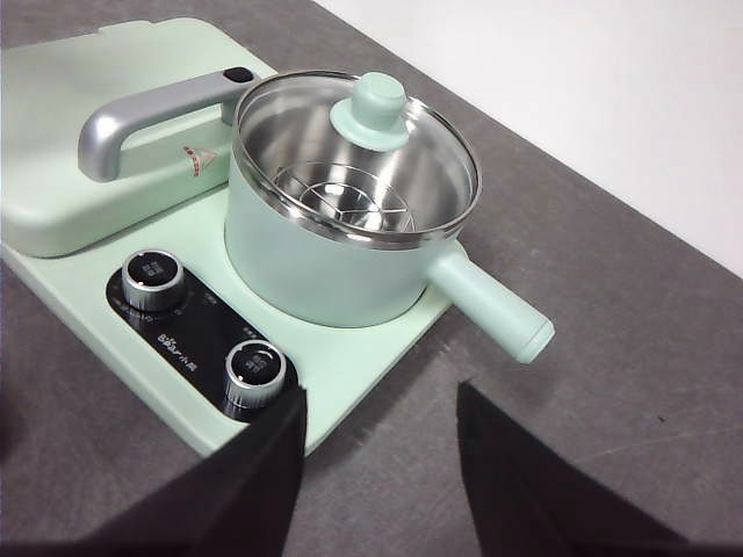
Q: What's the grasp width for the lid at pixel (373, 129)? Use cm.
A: 9.7cm
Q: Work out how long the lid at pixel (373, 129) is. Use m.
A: 0.158m
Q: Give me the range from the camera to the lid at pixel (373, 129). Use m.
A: 0.304m
